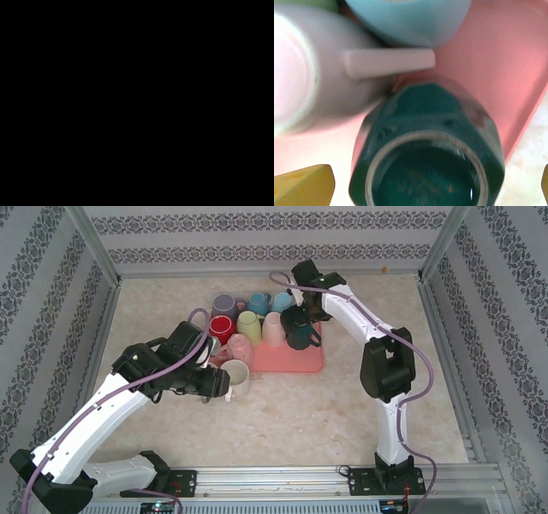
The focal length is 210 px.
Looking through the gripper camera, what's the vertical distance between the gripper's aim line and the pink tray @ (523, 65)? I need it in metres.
Looks like 0.013 m up.
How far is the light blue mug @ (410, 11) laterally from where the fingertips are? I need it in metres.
Something like 0.011 m left.
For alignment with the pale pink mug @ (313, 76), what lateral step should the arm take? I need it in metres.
Roughly 0.050 m left for the pale pink mug @ (313, 76).
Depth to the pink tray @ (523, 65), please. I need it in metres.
The pink tray @ (523, 65) sits about 0.189 m away.
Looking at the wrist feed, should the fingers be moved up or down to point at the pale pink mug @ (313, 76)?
Shift up.
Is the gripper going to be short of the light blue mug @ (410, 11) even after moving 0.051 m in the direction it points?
No.
